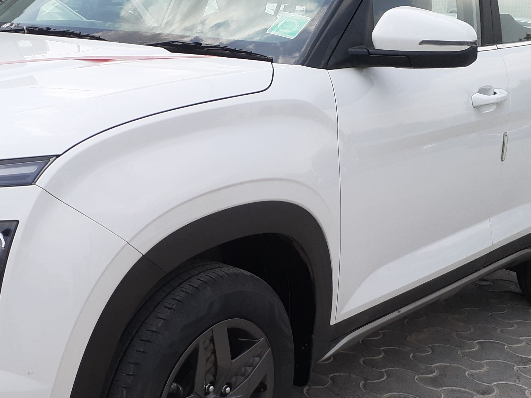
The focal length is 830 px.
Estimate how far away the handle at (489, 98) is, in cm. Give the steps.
Opposite edges: (471, 98), (507, 98)
Actual span ≈ 12.2 cm
Apparent span = 507 − 471 = 36 px
Depth = focal length × actual span / apparent span = 830 × 12.2 / 36 = 281.3 cm
